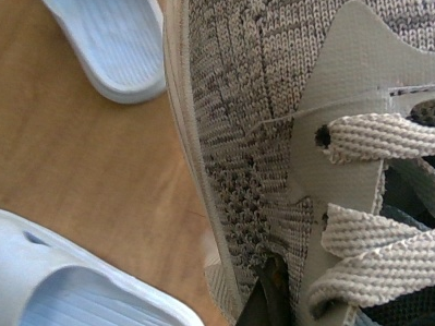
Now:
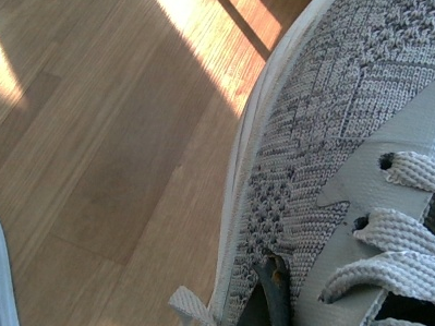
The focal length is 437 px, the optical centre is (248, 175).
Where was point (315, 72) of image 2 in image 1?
moved
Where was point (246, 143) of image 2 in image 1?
moved
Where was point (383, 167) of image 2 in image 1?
moved
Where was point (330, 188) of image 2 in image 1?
moved
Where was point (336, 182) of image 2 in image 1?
moved
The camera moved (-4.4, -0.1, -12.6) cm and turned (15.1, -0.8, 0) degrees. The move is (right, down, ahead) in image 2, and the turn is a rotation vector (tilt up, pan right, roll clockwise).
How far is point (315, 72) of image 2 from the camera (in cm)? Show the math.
In image 1: it moved, so can't triangulate
Depth by eye ~ 10.7 cm
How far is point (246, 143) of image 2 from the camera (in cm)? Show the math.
In image 1: it moved, so can't triangulate
Depth by eye ~ 11.7 cm
